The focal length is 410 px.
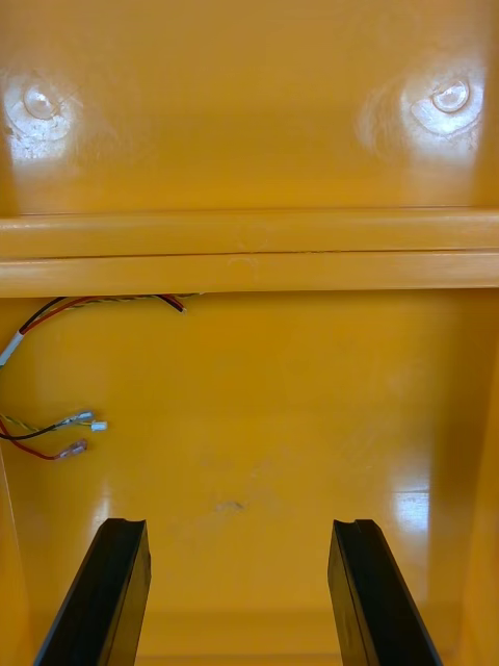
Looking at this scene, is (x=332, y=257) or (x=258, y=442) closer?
(x=332, y=257)

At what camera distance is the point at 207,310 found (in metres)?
0.232

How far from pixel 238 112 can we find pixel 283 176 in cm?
3.9

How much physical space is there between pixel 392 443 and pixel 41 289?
8.39 inches

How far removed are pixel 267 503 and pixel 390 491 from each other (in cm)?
7.9

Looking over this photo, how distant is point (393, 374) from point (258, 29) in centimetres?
19.6

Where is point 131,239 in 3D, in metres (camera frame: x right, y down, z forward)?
(-0.043, -0.036, 0.160)

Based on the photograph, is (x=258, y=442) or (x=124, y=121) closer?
(x=124, y=121)

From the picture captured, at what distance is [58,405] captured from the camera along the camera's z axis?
243 millimetres

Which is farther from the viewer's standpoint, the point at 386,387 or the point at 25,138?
the point at 386,387

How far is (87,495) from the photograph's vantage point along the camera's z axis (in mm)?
258

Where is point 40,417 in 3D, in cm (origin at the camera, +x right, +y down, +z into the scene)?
(-12.1, 5.1, 24.5)

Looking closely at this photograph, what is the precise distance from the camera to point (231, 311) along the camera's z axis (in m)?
0.232

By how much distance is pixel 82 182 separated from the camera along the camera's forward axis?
8.46 inches

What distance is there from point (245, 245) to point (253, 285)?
16mm

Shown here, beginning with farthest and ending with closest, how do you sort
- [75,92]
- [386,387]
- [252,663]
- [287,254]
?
1. [252,663]
2. [386,387]
3. [75,92]
4. [287,254]

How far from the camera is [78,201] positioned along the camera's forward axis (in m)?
0.217

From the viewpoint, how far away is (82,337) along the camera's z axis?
0.234m

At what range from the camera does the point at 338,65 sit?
203 millimetres

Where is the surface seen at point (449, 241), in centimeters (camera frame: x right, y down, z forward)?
(8.2, -3.6, 16.1)

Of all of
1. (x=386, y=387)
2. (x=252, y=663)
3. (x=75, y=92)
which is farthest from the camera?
(x=252, y=663)

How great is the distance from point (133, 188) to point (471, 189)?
0.181 meters

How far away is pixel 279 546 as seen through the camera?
0.269 m
